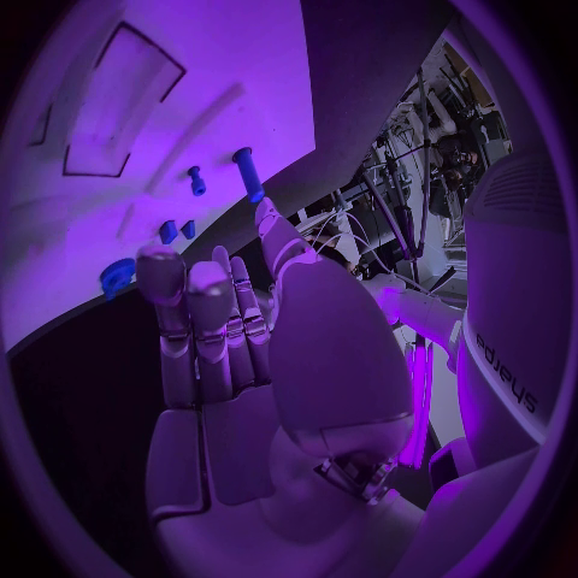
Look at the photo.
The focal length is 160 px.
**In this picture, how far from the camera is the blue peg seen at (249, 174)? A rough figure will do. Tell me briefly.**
I'd say 5 in.

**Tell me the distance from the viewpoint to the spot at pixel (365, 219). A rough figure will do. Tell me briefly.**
The spot at pixel (365, 219) sits about 50 in away.

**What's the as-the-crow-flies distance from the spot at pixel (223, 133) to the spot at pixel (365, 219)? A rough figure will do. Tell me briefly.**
About 57 in, straight-line.

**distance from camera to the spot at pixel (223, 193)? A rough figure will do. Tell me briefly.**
About 8 in.

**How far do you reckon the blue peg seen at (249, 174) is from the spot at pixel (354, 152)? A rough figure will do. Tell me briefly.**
I get 11 in.

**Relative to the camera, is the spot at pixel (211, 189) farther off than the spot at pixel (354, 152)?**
nope

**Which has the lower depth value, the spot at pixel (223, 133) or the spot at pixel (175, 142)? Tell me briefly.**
The spot at pixel (175, 142), by the look of it.

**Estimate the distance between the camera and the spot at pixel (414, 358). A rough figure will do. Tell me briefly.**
That's 19 in.

